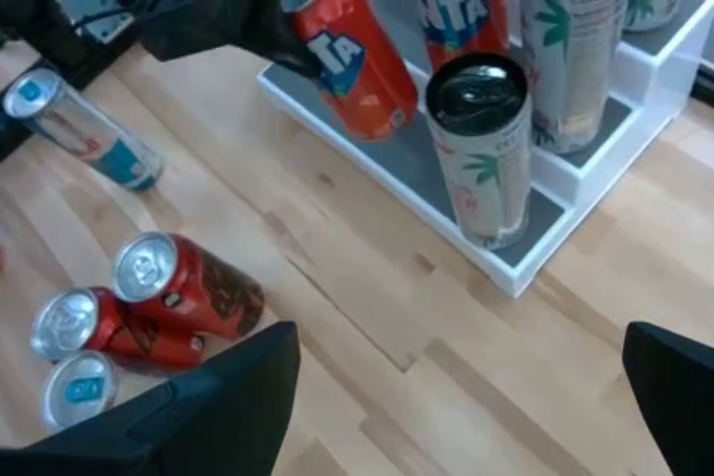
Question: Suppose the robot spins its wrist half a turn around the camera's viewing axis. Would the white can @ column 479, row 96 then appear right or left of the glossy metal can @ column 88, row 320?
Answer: left

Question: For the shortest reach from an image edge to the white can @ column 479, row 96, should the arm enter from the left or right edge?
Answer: right

